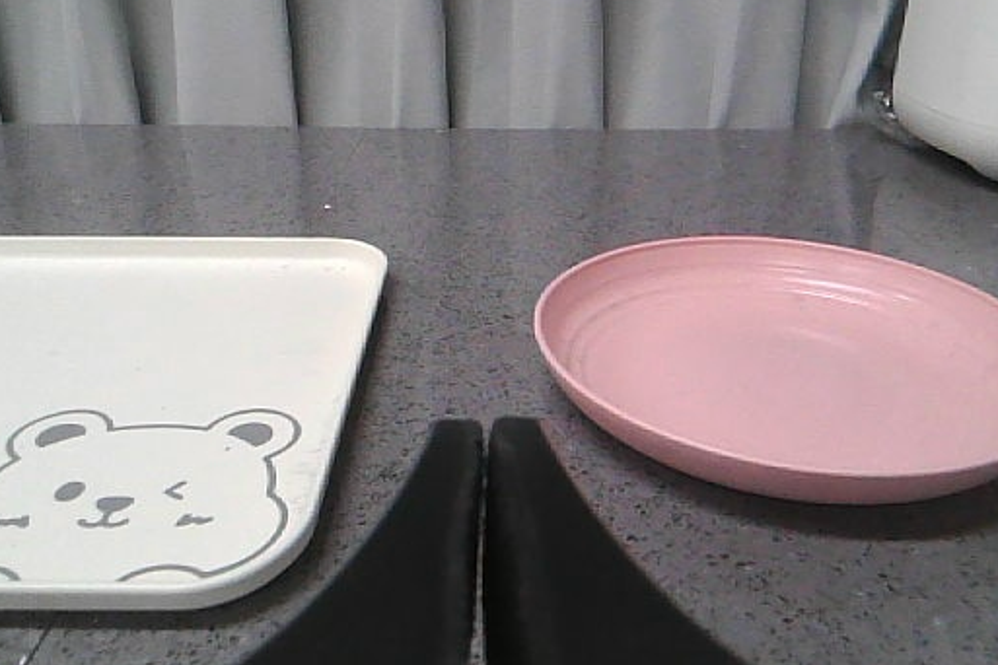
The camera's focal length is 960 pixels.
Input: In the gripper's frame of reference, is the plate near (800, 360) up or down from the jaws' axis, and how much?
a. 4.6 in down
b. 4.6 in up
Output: a. 4.6 in down
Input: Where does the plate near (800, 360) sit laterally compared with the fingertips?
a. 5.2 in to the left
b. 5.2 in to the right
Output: b. 5.2 in to the right
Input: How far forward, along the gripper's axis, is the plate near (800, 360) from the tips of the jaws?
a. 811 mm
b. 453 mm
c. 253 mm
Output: c. 253 mm
